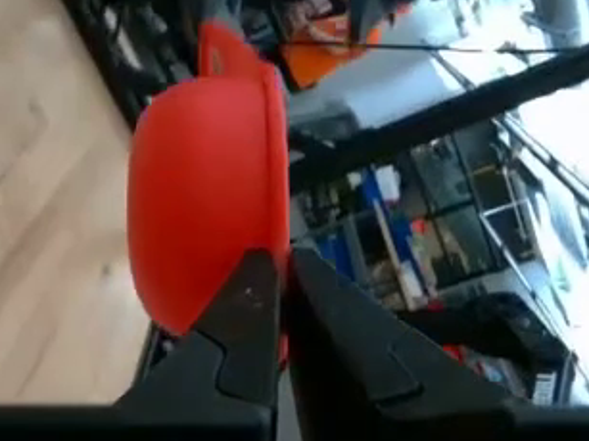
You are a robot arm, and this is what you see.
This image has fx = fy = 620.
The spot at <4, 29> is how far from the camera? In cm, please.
It's about 56.7 centimeters away.
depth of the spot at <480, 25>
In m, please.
Approximately 4.941 meters.
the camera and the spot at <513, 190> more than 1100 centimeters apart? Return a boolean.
False
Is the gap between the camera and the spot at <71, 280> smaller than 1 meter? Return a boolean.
True
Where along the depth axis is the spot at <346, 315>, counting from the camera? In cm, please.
That's 8.1 centimeters.
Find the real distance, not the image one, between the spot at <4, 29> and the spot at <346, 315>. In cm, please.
Best guess: 60.0 centimeters.
